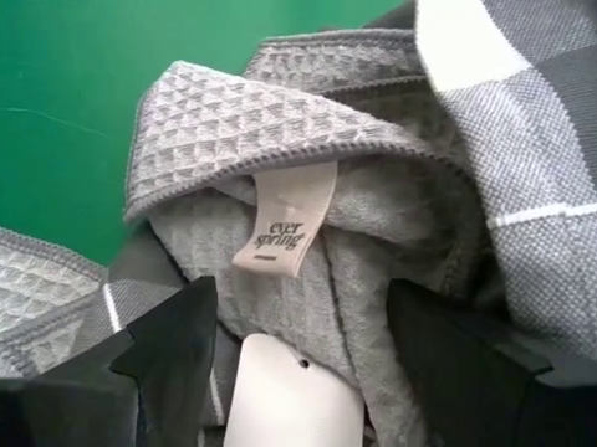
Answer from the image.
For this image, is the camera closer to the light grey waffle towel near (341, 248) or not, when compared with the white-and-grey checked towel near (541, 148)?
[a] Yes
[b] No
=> [b]
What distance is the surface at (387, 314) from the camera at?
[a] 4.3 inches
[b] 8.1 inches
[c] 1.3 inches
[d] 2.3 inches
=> [a]
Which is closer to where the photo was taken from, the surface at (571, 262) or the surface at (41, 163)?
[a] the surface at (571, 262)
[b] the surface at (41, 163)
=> [a]
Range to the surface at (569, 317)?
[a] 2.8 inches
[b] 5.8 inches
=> [a]
